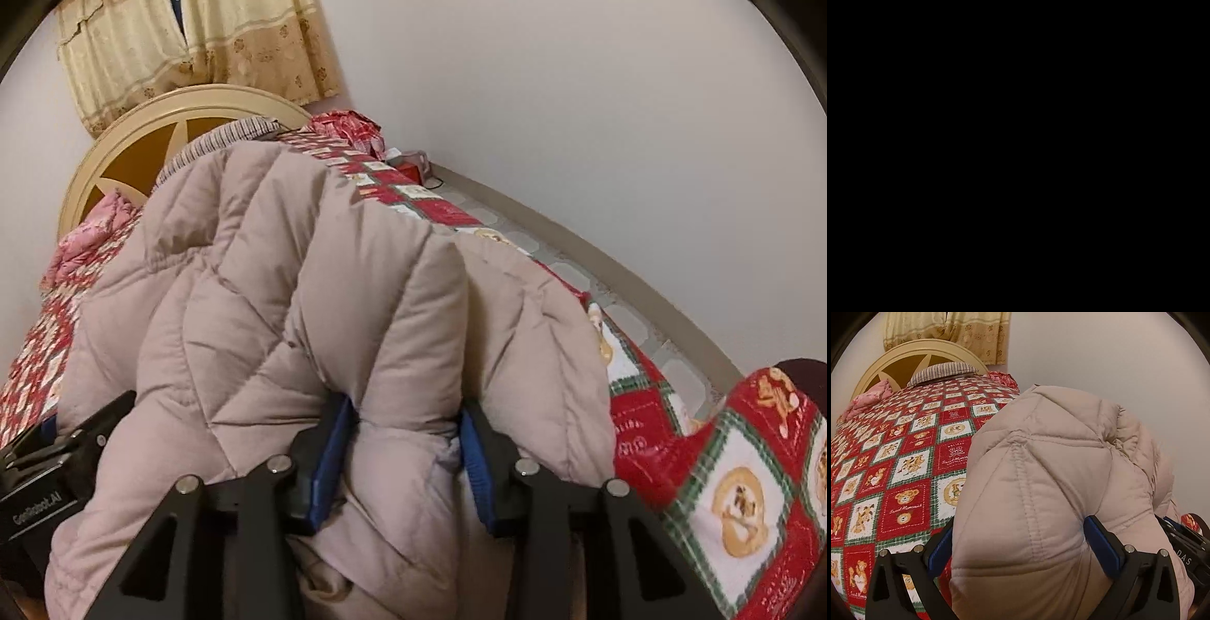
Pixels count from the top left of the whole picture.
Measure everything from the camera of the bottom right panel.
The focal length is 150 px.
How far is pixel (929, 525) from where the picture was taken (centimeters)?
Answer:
15.0
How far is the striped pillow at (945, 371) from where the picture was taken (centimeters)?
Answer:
80.2
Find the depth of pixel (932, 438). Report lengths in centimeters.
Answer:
27.4
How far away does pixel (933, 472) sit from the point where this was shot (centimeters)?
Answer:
21.0
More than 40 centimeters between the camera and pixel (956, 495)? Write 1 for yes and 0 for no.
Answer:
0
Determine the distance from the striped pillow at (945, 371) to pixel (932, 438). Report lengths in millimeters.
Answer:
973
